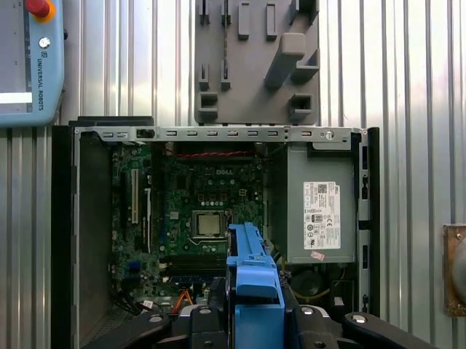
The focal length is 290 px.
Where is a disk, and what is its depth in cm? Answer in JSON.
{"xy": [251, 273], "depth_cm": 13.3}
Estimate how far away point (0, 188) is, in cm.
47.0
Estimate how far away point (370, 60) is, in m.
0.497
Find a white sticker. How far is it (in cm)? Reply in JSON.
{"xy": [320, 211], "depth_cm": 33.0}
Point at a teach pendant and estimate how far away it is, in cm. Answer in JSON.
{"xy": [29, 65], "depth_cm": 43.9}
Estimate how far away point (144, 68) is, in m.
0.481
